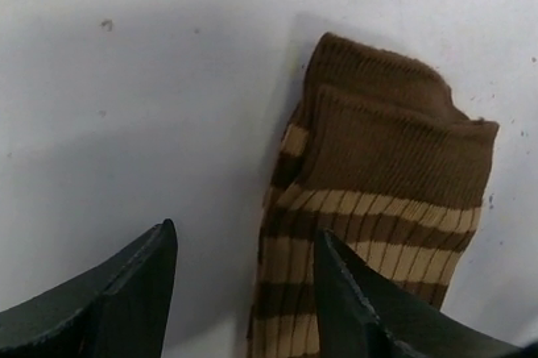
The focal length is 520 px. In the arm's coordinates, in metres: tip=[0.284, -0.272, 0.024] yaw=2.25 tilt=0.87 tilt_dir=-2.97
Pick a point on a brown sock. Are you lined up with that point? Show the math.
Brown sock: pixel (384, 166)
Going straight down, the gripper lands at: (220, 227)
Gap right in the image ≈ 0.053 m
Gap up in the image ≈ 0.018 m
Image right, in the arm's axes = (cos(yaw), sin(yaw)) = (cos(2.25), sin(2.25)) = (-0.628, 0.778)
Image up, in the arm's axes = (-sin(yaw), cos(yaw)) = (-0.778, -0.628)
Move = gap right × image right + gap up × image up = 0.053 × (-0.628, 0.778) + 0.018 × (-0.778, -0.628) = (-0.047, 0.030) m
New position = tip + move = (0.284, -0.272) + (-0.047, 0.030) = (0.237, -0.242) m
Distance to move = √((-0.047)² + 0.030²) = 0.056 m
Lined up (within 0.02 m)? 0.056 ≥ 0.02, so no
